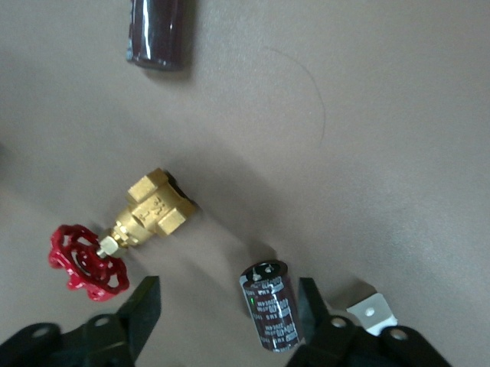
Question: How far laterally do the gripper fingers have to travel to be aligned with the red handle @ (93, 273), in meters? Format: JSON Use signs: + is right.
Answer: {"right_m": -0.074}

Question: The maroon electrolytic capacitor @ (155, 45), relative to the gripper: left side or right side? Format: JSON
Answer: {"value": "left"}

